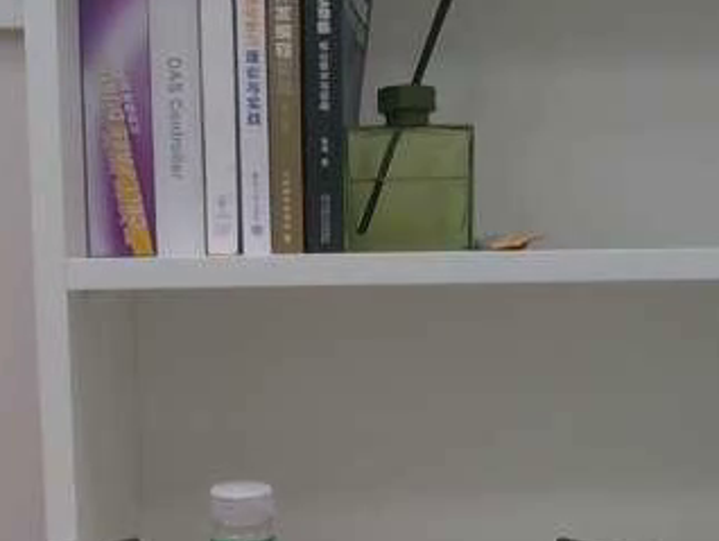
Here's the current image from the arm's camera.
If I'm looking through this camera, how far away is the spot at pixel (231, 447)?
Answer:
28.7 in
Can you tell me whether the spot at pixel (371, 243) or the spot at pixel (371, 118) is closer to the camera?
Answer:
The spot at pixel (371, 243)
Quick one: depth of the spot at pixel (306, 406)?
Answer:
28.9 in
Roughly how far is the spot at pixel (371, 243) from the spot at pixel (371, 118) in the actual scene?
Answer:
6.0 in
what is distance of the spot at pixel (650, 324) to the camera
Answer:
30.0 in
